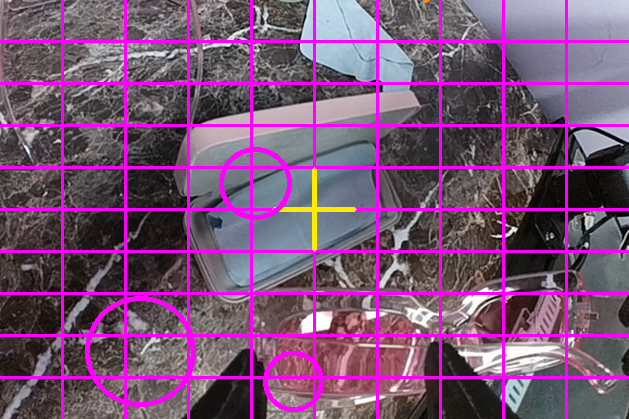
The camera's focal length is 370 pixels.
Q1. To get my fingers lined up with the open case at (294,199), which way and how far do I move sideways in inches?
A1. left by 1.3 in

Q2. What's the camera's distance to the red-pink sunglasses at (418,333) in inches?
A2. 4.5 in

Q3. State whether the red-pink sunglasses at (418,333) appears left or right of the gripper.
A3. right

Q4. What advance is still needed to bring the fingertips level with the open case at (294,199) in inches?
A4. 6.3 in

